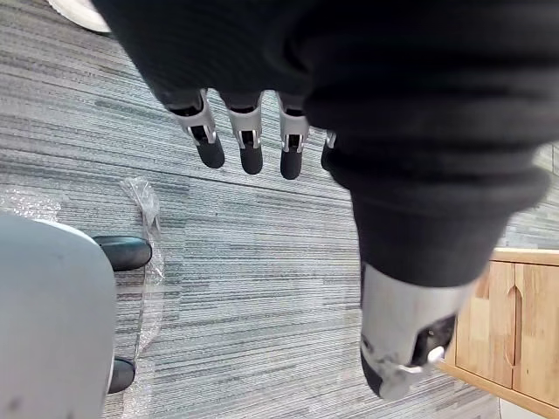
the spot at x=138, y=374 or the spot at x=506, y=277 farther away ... The spot at x=506, y=277
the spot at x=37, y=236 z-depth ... 15 centimetres
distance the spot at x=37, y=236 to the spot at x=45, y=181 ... 40 centimetres
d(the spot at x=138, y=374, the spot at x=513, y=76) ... 65 centimetres
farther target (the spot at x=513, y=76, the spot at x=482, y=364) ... The spot at x=482, y=364
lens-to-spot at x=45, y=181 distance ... 45 centimetres
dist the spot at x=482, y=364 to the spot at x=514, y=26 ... 100 centimetres
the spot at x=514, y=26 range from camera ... 4 centimetres
